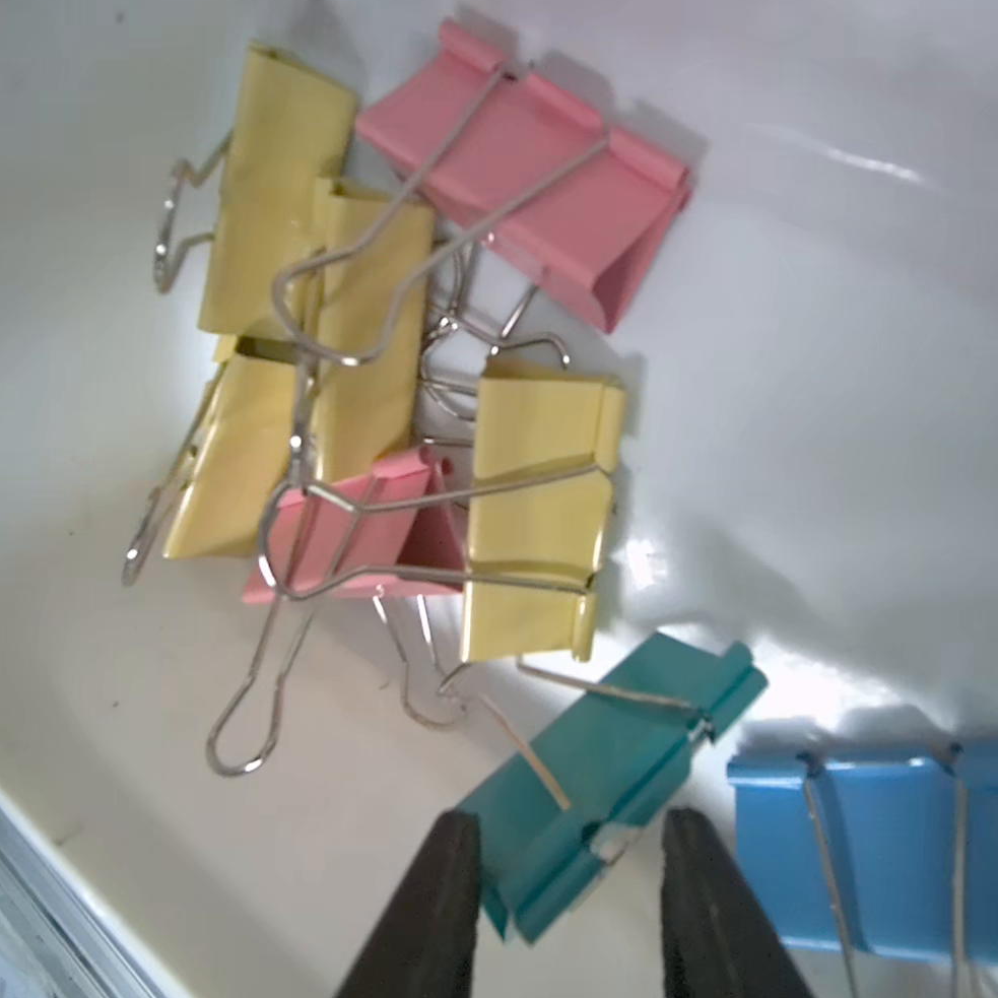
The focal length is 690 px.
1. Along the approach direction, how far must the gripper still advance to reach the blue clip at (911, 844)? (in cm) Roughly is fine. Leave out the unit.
1
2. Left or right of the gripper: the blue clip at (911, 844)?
right
